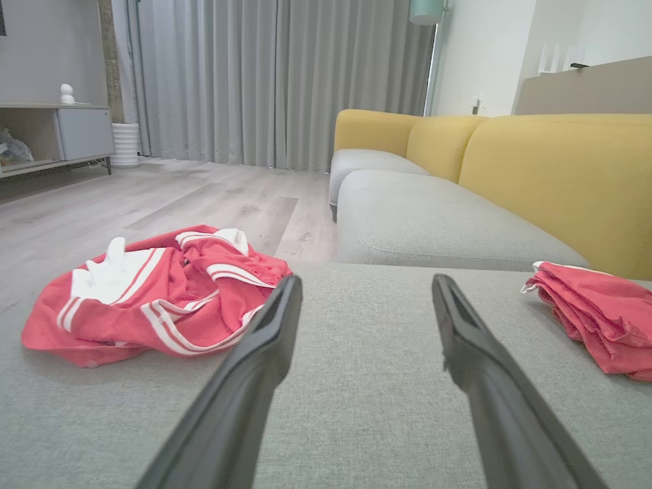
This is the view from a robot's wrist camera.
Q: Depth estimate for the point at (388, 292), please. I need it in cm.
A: Roughly 39.9 centimetres from the viewpoint.
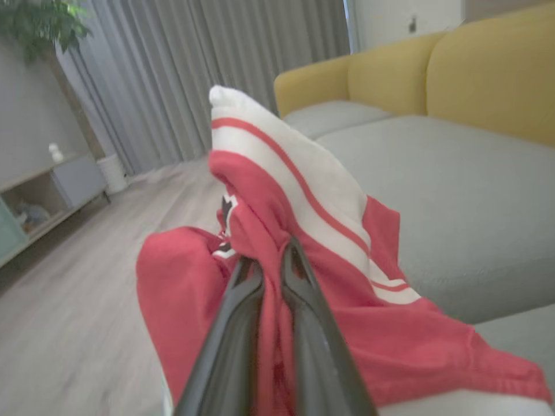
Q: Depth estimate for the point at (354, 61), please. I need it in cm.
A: Roughly 222.9 centimetres from the viewpoint.
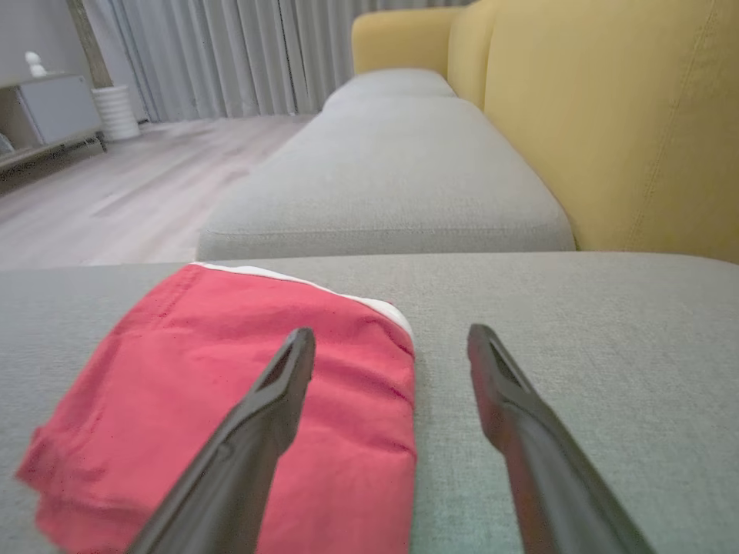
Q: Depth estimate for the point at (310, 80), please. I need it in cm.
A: Roughly 331.8 centimetres from the viewpoint.
